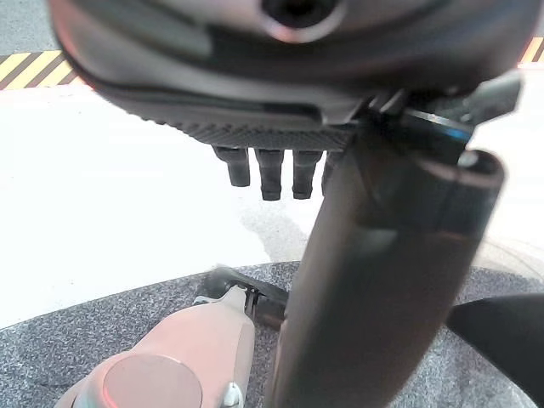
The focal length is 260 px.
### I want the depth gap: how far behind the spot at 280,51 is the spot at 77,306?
15.5 inches

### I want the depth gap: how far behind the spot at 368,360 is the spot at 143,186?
16.4 inches

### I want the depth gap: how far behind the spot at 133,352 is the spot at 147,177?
12.0 inches

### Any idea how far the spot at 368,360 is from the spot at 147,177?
20.3 inches

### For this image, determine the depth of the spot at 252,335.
11.2 inches

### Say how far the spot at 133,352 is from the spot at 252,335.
5.2 inches

